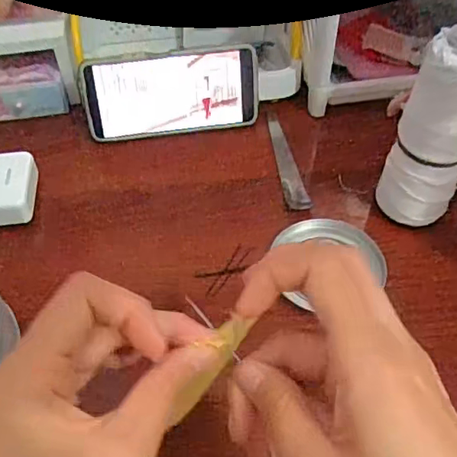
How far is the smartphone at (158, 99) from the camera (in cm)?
51.5
